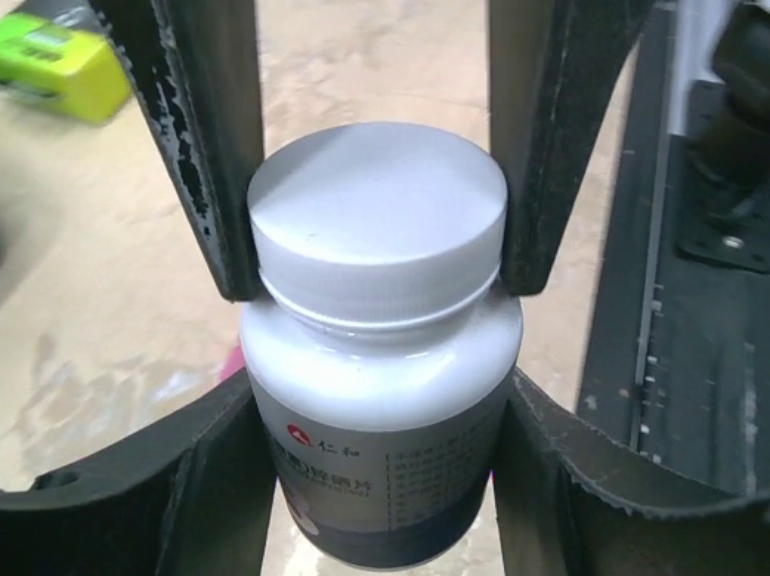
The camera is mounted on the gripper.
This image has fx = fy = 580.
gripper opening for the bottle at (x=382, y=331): 1.8 inches.
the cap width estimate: 1.4 inches.
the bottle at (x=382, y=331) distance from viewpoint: 3.2 inches.
